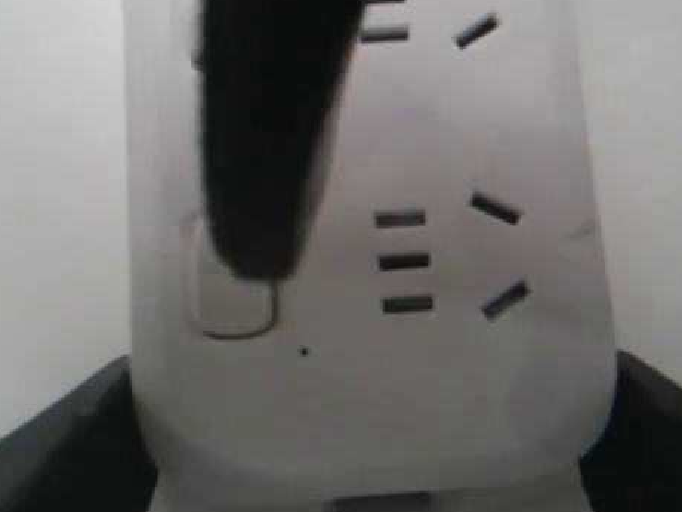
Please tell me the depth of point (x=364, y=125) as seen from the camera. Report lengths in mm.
105 millimeters
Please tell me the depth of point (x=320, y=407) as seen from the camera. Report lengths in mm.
98 millimeters
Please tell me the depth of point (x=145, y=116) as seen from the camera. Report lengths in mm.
111 millimeters
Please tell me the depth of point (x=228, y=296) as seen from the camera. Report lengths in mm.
103 millimeters
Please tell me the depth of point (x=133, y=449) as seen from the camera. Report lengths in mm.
108 millimeters
